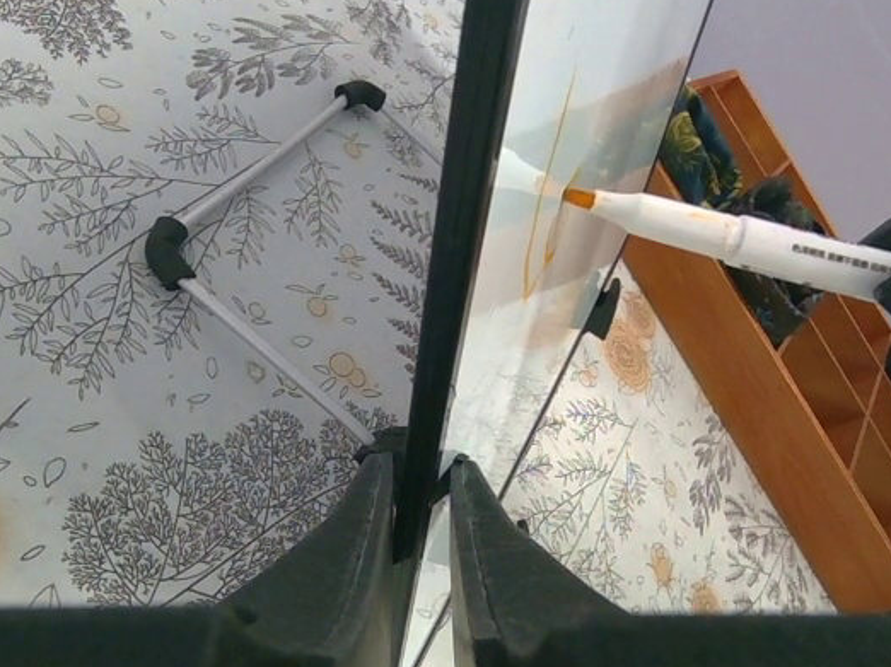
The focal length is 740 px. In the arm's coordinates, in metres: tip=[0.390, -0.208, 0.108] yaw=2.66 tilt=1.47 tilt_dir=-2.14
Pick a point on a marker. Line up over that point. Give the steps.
Marker: pixel (717, 236)
Spot straight below the gripper: (426, 472)
Error right in the image: about 0.024 m
Error up in the image: about 0.034 m
Image right, in the arm's axes = (cos(yaw), sin(yaw)) = (cos(2.66), sin(2.66)) = (-0.886, 0.463)
Image up, in the arm's axes = (-sin(yaw), cos(yaw)) = (-0.463, -0.886)
Move = error right * image right + error up * image up = 0.024 * (-0.886, 0.463) + 0.034 * (-0.463, -0.886) = (-0.037, -0.019) m
New position = tip + move = (0.390, -0.208) + (-0.037, -0.019) = (0.353, -0.227) m
Length of the move = sqrt((-0.037)^2 + (-0.019)^2) = 0.042 m
Already lined up (within 0.02 m)? 0.042 >= 0.02, so no
